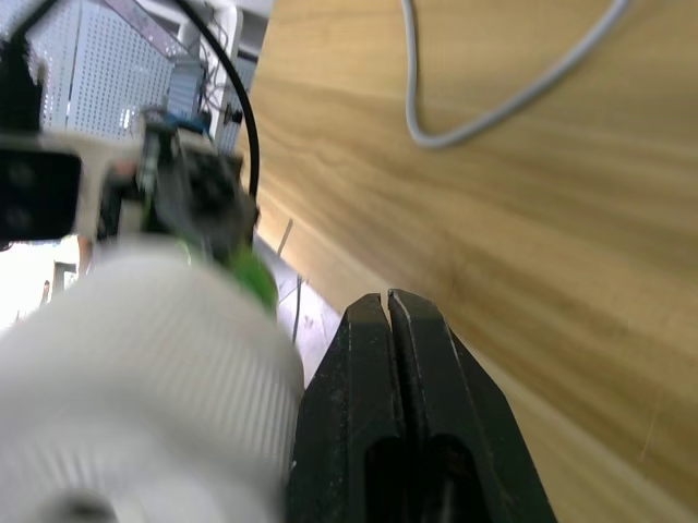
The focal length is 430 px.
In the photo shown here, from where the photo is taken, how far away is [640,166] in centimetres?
20.2

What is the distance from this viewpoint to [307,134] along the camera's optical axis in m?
0.475

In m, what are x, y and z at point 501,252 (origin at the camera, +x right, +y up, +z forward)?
(0.096, 0.006, 0.260)

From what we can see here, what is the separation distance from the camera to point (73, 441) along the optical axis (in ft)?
0.225

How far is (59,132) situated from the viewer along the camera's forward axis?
171 mm

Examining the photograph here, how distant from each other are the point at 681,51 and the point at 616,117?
36 mm

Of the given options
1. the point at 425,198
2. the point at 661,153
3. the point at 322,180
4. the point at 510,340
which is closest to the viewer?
the point at 661,153

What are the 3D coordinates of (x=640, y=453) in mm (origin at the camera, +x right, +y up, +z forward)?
(136, -88, 191)

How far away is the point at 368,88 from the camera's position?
39.0 cm

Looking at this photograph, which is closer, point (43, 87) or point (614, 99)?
point (43, 87)

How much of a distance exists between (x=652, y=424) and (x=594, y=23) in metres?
0.207

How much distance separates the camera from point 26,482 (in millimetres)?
66

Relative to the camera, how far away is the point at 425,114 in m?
0.326

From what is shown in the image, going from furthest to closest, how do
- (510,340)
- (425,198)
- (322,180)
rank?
1. (322,180)
2. (425,198)
3. (510,340)

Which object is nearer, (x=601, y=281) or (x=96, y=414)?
(x=96, y=414)

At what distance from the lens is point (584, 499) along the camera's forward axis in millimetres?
207

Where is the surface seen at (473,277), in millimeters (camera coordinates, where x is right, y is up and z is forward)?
(83, -10, 275)

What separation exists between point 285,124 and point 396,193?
243 mm

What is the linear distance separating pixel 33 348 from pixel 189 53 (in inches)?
41.36

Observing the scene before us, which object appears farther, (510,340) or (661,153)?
(510,340)

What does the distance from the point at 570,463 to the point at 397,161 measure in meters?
0.241

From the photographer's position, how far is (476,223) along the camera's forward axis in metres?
0.278

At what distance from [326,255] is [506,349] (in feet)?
0.683
